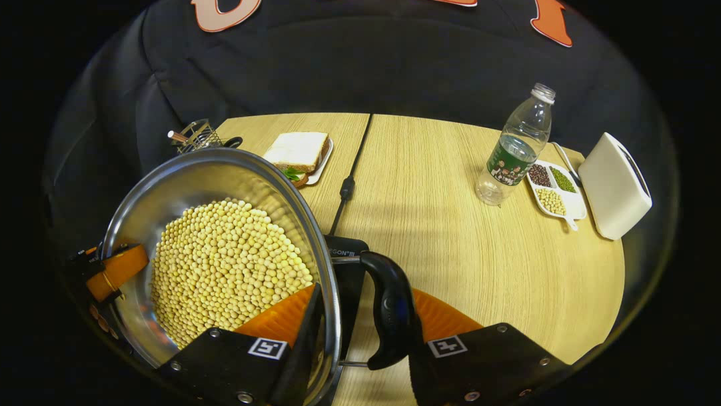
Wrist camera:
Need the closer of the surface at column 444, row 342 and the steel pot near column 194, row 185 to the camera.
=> the surface at column 444, row 342
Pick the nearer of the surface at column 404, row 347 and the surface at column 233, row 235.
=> the surface at column 404, row 347
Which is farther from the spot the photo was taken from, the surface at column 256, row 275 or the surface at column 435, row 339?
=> the surface at column 256, row 275
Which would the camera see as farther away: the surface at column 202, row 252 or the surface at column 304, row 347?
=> the surface at column 202, row 252
